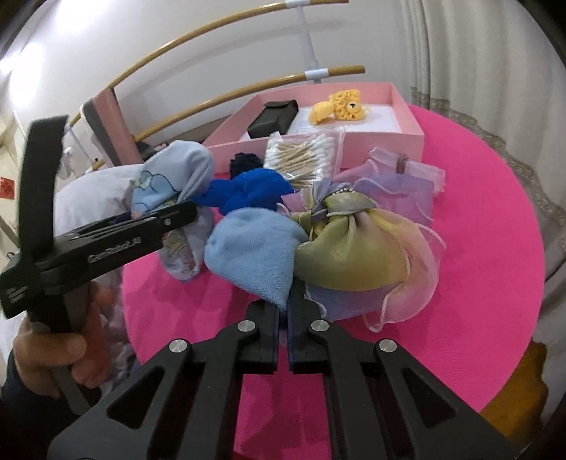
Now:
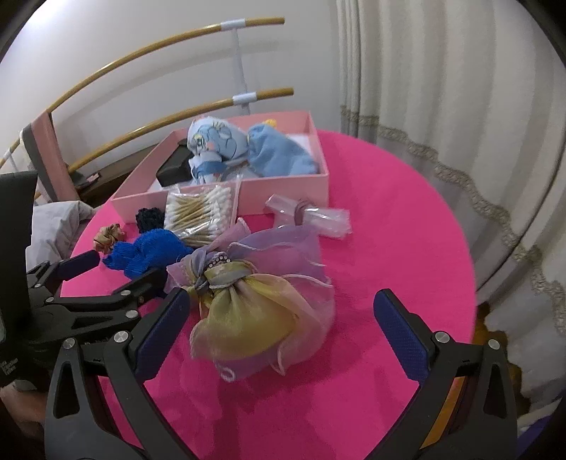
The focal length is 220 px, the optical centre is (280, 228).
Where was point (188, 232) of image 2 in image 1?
[290, 176]
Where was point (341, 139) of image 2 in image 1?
[422, 113]
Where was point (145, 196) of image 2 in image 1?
[240, 144]
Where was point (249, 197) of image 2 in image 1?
[352, 148]
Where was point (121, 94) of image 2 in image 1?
[187, 69]
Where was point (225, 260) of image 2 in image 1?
[349, 191]
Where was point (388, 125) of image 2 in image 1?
[458, 109]
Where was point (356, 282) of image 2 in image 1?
[451, 238]
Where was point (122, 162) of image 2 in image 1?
[190, 133]
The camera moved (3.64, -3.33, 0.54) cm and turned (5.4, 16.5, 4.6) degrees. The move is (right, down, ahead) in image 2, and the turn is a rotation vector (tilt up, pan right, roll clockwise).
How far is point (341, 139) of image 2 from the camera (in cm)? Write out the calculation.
Match in image 1: (422, 113)
Lens distortion: too large to triangulate
Depth ≈ 38.6 cm
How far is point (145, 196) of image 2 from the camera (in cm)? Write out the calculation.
Match in image 1: (240, 144)
Lens distortion: too large to triangulate
Depth ≈ 23.2 cm
